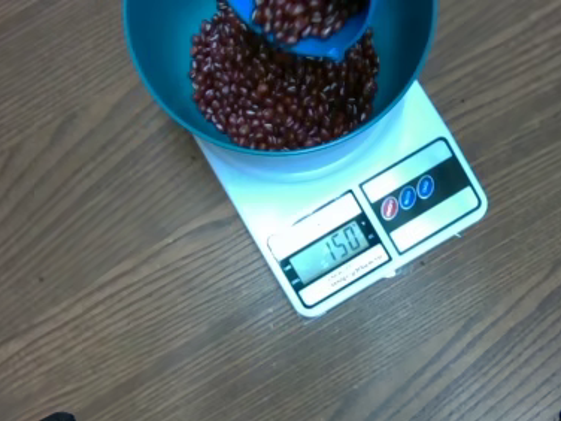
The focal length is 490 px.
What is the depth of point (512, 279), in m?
0.346
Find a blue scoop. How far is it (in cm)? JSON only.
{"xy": [315, 47], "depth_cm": 23.8}
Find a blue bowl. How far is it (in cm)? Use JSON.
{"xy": [163, 21], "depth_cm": 28.8}
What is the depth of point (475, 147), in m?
0.353
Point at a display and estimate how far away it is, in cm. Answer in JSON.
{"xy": [345, 244], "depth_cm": 33.2}
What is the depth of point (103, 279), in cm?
34.8
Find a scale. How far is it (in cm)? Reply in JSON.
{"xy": [348, 208], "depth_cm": 33.1}
